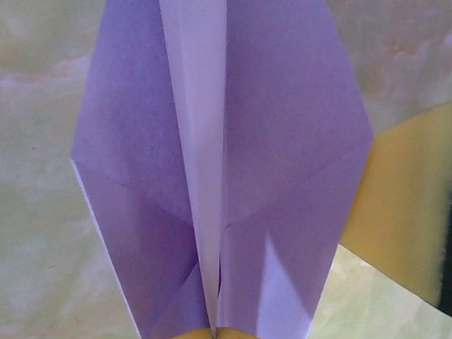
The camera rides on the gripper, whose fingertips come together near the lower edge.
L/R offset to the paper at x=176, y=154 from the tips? 0.009 metres left
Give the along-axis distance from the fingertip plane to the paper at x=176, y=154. about 0.016 metres
